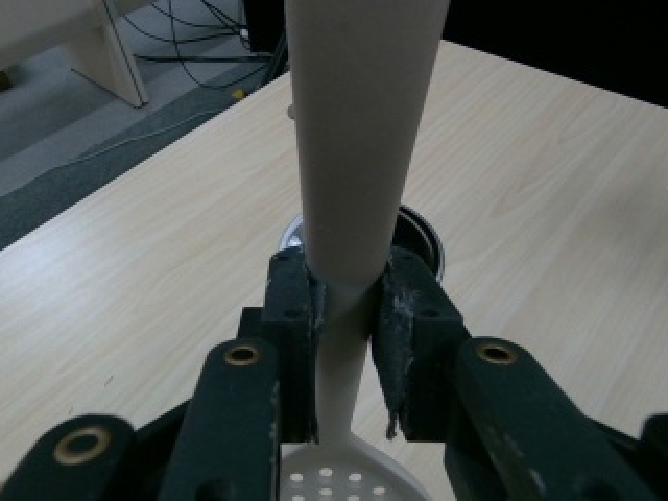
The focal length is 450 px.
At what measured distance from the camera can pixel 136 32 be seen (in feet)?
6.78

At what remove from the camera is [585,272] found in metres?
0.40

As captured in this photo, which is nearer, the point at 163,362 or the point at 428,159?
the point at 163,362

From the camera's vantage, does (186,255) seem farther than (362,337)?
Yes

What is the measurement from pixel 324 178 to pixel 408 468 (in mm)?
285

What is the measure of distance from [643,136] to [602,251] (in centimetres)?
19.2

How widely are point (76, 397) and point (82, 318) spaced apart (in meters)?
0.07

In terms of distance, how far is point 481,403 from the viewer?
0.06 meters

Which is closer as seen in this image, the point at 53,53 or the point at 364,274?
the point at 364,274

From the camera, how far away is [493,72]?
0.61 m

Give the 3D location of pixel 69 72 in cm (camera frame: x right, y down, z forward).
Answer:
(-115.5, -78.1, 189.8)

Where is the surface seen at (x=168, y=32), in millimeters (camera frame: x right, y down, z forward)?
(-776, -1019, 2059)

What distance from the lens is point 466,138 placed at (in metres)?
0.52

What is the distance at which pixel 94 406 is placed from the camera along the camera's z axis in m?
0.33

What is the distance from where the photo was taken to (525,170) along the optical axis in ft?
1.60

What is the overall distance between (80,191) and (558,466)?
1629 millimetres

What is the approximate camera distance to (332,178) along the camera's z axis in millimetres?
71
